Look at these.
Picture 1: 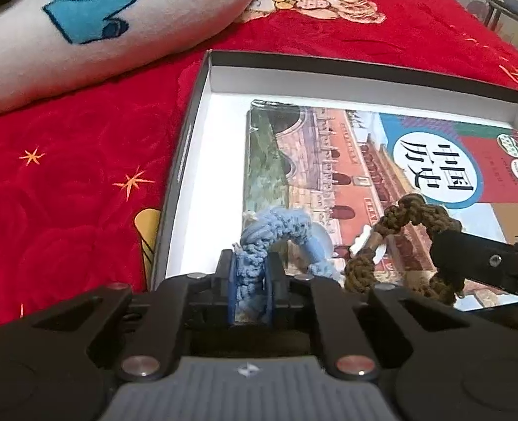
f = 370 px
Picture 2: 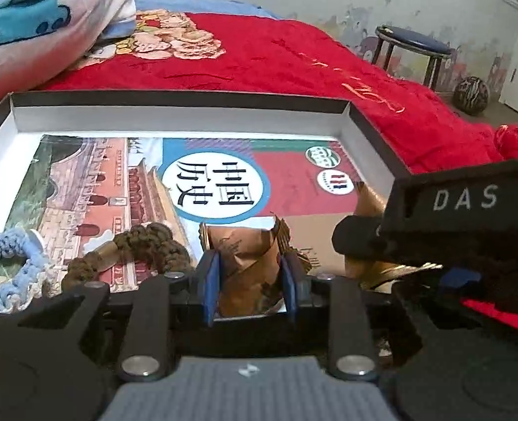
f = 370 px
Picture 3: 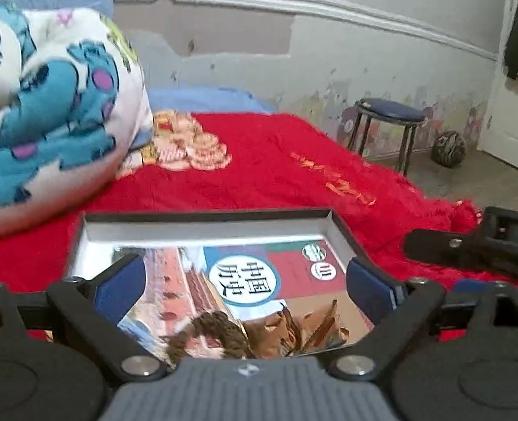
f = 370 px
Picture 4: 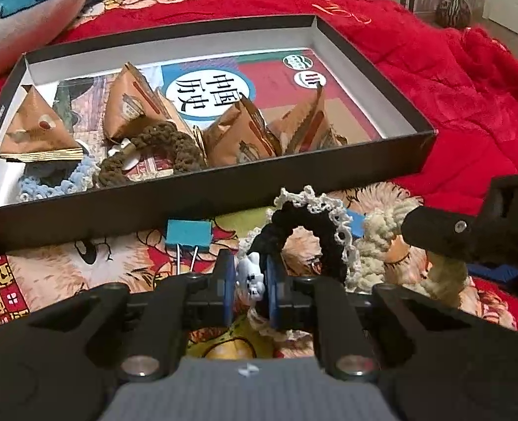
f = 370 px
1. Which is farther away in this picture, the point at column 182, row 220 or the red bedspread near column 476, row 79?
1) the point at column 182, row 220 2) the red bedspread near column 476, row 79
2
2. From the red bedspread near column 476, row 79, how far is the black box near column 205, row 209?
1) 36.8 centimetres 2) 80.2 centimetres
1
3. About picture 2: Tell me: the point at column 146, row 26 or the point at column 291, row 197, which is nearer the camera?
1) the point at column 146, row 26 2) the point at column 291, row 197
2
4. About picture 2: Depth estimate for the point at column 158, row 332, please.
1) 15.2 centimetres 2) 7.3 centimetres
2
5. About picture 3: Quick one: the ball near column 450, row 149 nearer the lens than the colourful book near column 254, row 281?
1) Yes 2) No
2
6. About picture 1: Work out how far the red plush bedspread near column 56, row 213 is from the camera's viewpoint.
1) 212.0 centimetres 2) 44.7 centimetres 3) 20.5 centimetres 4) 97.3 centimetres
3
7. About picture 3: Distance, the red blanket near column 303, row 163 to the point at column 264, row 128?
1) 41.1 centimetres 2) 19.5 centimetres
2
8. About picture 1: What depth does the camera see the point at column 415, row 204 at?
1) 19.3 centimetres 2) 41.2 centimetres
1
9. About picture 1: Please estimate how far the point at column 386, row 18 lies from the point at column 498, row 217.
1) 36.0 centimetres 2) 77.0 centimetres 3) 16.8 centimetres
1
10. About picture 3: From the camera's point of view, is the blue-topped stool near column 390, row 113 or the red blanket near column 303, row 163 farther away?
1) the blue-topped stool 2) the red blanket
1
